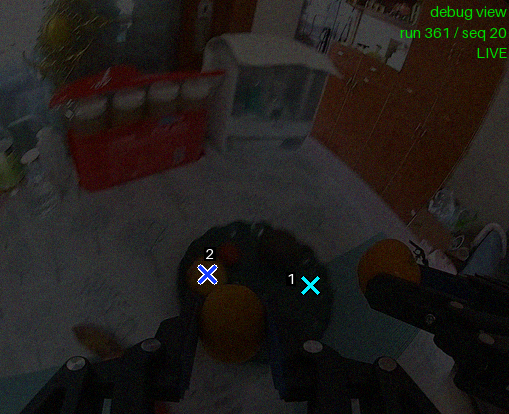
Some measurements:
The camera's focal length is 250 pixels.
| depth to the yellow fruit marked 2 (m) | 0.321 |
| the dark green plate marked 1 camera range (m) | 0.388 |
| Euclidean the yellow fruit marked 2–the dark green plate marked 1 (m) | 0.174 |
